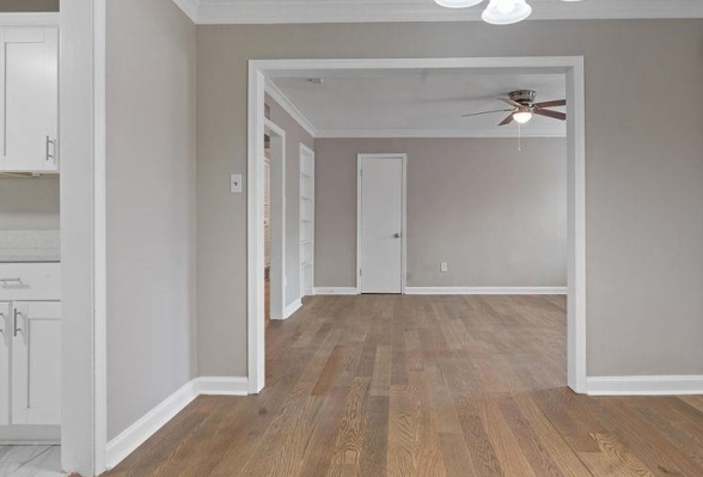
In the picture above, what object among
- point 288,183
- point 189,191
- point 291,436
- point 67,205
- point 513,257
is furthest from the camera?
point 513,257

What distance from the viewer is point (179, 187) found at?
9.81 ft

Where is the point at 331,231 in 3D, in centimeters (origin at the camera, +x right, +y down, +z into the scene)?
(-28, -11, 732)

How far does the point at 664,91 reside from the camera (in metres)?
2.95

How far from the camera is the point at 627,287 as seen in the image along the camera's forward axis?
3.00m

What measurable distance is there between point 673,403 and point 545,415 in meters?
0.84

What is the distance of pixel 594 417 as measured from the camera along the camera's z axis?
8.72ft

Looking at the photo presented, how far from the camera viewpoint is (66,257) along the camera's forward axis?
84.6 inches

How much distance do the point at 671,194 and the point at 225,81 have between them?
2944mm

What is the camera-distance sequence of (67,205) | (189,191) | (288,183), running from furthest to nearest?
(288,183)
(189,191)
(67,205)

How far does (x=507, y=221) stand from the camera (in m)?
7.17

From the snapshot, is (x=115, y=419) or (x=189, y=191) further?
(x=189, y=191)

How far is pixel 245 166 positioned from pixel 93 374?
1.51 m

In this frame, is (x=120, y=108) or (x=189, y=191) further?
(x=189, y=191)

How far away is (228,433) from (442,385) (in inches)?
54.6

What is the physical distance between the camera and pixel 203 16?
3.17 m

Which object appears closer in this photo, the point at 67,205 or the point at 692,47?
the point at 67,205

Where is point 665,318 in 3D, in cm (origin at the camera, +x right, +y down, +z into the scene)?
(200, 51, 299)

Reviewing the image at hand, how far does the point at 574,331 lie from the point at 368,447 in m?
1.54

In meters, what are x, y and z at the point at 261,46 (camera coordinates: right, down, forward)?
(-0.58, -1.25, 3.18)

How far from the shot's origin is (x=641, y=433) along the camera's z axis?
2445 mm

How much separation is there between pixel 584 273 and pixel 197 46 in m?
2.88

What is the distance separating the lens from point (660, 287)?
2.99 meters
